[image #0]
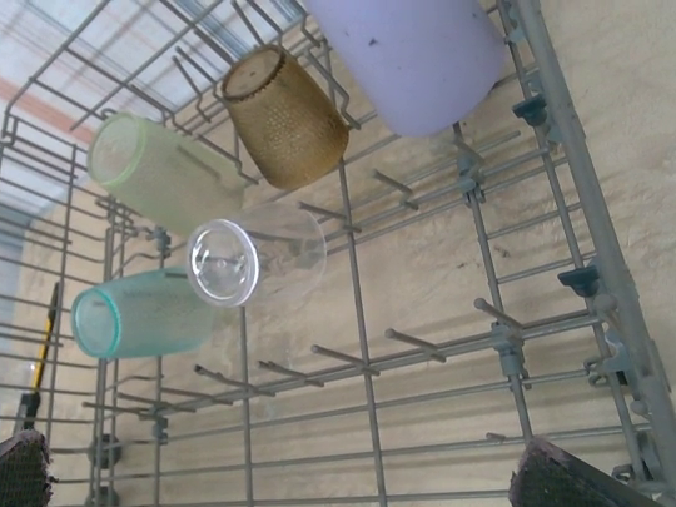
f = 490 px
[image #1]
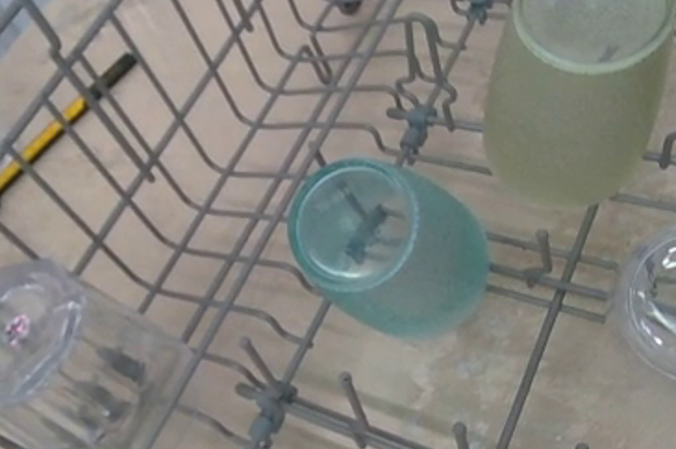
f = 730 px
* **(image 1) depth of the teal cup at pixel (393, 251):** 27.9cm
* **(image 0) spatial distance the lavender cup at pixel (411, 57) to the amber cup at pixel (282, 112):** 8.8cm
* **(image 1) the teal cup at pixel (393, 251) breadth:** 6.4cm
